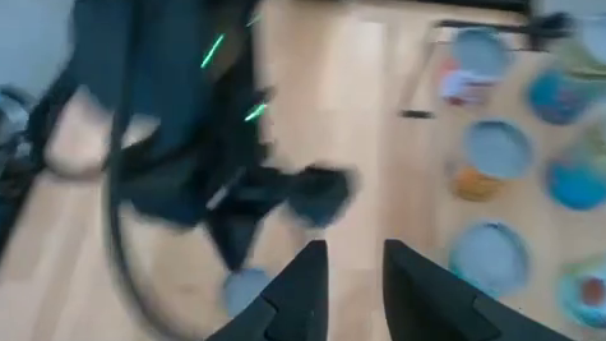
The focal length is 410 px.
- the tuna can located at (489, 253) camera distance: 36.5 centimetres
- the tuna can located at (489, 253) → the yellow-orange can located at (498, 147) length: 9.9 centimetres
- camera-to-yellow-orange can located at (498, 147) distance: 38.3 centimetres
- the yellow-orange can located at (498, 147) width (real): 5.7 centimetres
